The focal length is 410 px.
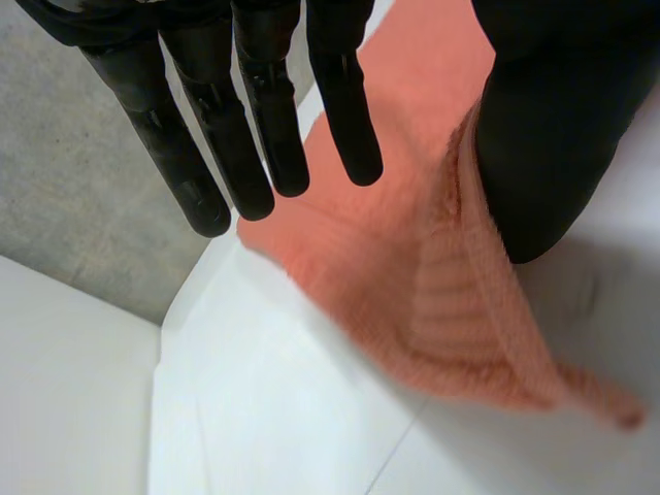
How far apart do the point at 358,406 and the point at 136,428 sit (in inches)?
10.98

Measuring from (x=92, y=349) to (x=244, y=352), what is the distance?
0.838 feet

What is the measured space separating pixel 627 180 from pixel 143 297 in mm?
630

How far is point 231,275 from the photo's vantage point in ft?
1.42

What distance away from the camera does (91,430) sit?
0.34m

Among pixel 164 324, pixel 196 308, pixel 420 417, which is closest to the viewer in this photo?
pixel 420 417

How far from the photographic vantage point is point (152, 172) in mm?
590

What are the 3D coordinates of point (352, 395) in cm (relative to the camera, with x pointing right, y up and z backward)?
(1.1, -7.3, -20.4)

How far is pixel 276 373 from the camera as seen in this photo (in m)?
0.26

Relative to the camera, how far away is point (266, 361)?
278 mm

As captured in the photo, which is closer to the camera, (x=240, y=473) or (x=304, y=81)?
(x=240, y=473)

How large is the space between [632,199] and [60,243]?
0.65m

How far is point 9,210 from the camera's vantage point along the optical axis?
536mm

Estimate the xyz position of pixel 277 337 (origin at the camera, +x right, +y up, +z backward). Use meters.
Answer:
(-0.037, -0.060, -0.282)

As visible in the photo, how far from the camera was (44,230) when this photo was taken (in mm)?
556

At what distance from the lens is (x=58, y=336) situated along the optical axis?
0.44 metres

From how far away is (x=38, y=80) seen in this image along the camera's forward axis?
20.33 inches

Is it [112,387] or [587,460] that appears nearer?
[587,460]

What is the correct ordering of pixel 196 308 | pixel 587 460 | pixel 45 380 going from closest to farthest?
1. pixel 587 460
2. pixel 45 380
3. pixel 196 308

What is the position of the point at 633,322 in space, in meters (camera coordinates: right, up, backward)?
(0.094, -0.022, -0.125)

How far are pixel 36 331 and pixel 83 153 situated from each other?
25.4 centimetres

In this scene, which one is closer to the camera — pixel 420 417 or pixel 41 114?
pixel 420 417

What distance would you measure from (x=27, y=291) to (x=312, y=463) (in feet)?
1.55
